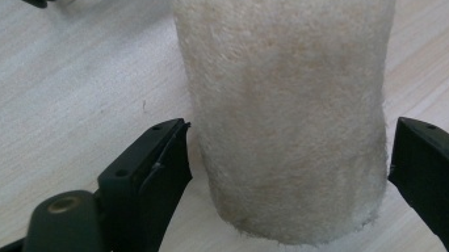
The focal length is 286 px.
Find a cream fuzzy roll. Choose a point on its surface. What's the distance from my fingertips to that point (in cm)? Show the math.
Where the fingertips would meet: pixel (287, 135), depth ≈ 11.4 cm
Cream fuzzy roll: pixel (282, 97), depth ≈ 6.8 cm
Forward = object depth − fingertip depth = 6.8 − 11.4 = -4.6 cm
Right of the fingertips ≈ -0.5 cm
Down from the fingertips ≈ -1.2 cm
Distance = √(forward² + right² + down²) = √((-4.6)² + (-0.5)² + (-1.2)²) = 4.8 cm
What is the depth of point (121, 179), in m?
0.062
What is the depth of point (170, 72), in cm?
12.0
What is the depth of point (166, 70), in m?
0.120
